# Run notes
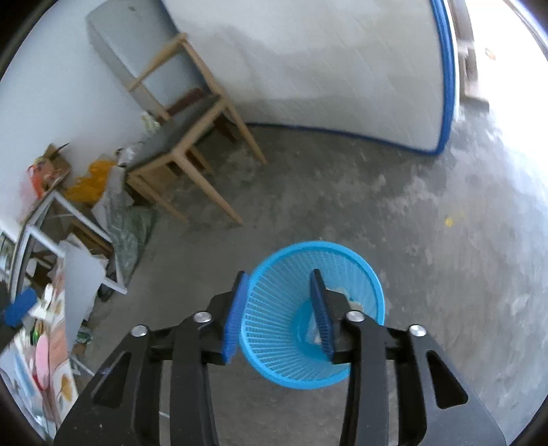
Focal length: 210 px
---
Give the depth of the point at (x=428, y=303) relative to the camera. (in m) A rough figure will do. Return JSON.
{"value_m": 0.39}

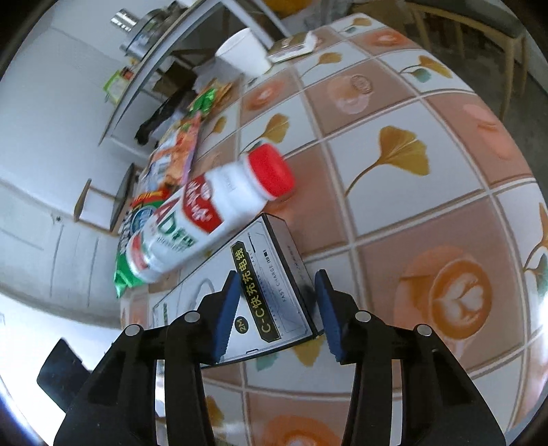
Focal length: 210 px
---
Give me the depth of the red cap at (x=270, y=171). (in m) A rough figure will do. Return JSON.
{"value_m": 0.13}

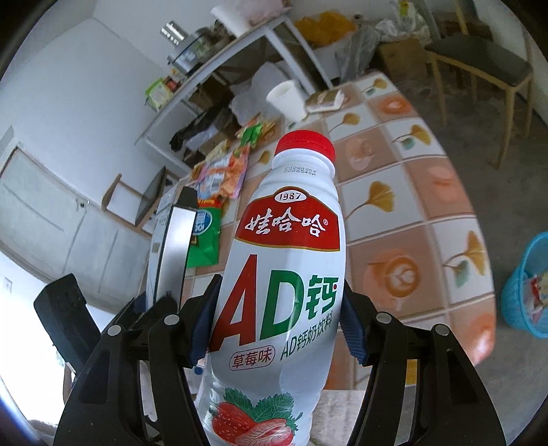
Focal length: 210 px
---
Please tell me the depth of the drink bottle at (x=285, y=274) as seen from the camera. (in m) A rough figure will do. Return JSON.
{"value_m": 0.08}

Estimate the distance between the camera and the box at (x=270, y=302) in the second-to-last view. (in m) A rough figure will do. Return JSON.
{"value_m": 0.11}

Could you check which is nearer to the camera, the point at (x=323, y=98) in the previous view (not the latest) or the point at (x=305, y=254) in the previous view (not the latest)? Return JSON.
{"value": "point at (x=305, y=254) in the previous view (not the latest)"}

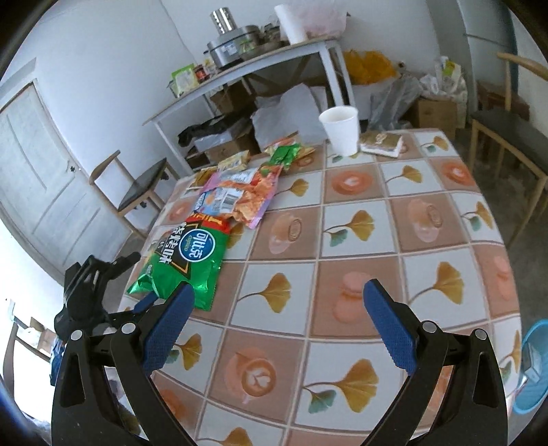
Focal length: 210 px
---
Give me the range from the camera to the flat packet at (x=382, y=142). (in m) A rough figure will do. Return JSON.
{"value_m": 0.33}

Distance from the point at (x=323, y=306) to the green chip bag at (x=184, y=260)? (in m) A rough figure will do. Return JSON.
{"value_m": 0.20}

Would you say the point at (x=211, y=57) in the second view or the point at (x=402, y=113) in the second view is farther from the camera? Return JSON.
{"value": "point at (x=211, y=57) in the second view"}

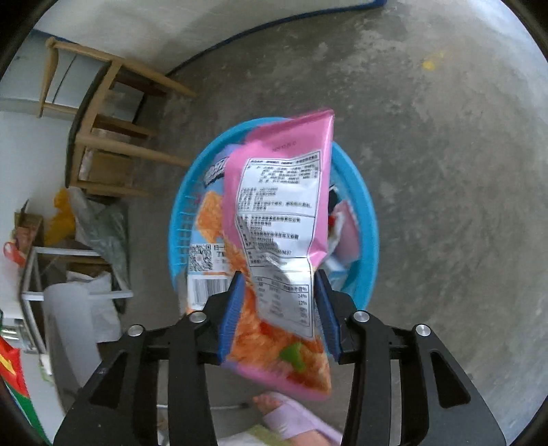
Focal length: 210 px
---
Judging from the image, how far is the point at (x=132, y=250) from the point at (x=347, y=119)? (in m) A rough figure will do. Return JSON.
{"value_m": 1.14}

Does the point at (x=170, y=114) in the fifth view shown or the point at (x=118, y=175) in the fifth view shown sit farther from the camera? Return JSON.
{"value": "point at (x=118, y=175) in the fifth view shown"}

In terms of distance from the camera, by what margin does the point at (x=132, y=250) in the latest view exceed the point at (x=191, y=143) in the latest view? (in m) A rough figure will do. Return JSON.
{"value_m": 0.22}

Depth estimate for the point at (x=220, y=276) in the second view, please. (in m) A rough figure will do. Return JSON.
{"value_m": 0.13}

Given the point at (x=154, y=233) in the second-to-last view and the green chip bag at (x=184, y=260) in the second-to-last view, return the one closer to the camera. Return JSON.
{"value": "green chip bag at (x=184, y=260) in the second-to-last view"}

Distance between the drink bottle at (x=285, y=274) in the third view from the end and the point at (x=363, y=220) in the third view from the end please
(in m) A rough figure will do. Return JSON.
{"value_m": 0.19}

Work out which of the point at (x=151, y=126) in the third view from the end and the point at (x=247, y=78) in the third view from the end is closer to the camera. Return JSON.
{"value": "point at (x=151, y=126) in the third view from the end"}

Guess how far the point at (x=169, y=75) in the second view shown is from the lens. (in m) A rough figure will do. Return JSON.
{"value_m": 1.24}

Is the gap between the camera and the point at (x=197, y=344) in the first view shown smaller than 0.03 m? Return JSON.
{"value": false}

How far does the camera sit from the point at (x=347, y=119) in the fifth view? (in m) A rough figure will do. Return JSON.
{"value_m": 0.41}

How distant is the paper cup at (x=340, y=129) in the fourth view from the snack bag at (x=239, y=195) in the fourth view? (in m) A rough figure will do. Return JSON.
{"value_m": 0.22}

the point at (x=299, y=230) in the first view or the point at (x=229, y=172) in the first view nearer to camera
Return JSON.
{"value": "point at (x=299, y=230) in the first view"}

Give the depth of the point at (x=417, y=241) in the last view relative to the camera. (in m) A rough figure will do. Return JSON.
{"value_m": 0.33}

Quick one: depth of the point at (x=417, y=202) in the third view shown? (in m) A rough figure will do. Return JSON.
{"value_m": 0.20}

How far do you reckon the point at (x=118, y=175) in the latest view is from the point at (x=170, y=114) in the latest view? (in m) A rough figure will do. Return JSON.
{"value_m": 0.58}

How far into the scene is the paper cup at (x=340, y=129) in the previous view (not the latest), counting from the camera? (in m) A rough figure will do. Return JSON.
{"value_m": 0.33}

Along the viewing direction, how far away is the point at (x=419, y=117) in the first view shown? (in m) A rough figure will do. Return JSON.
{"value_m": 0.53}

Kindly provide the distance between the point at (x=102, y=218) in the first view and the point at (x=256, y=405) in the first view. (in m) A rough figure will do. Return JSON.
{"value_m": 1.59}

